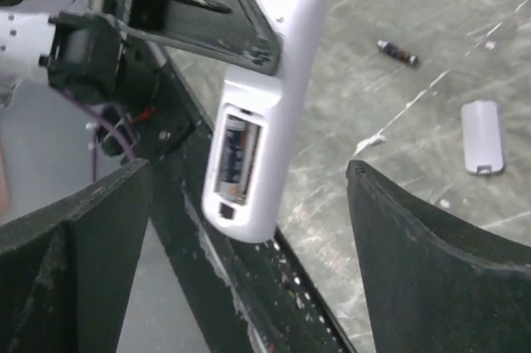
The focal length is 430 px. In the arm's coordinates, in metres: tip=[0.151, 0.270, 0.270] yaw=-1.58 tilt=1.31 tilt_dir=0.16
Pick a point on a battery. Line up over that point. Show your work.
Battery: at (242, 130)
Where the gripper would land: (419, 238)
Error right in the picture ≈ -0.035 m
Error up in the picture ≈ 0.035 m
Picture right, in the arm's axes = (cos(yaw), sin(yaw)) = (cos(-1.58), sin(-1.58)) = (-0.009, -1.000)
Picture up, in the arm's axes = (-sin(yaw), cos(yaw)) = (1.000, -0.009)
Move = error right × picture right + error up × picture up = -0.035 × (-0.009, -1.000) + 0.035 × (1.000, -0.009) = (0.035, 0.035) m
New position = tip + move = (0.151, 0.270) + (0.035, 0.035) = (0.186, 0.305) m
Length of the move = √(0.035² + 0.035²) = 0.049 m
Lined up before moving (within 0.02 m)? 0.049 ≥ 0.02, so no
